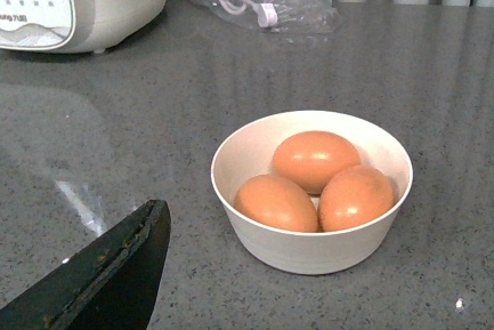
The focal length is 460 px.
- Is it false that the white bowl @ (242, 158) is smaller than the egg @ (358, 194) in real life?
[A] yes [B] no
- [A]
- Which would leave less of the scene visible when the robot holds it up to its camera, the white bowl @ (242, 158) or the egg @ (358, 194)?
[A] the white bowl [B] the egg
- [A]
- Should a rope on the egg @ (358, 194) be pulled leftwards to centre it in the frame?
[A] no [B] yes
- [B]
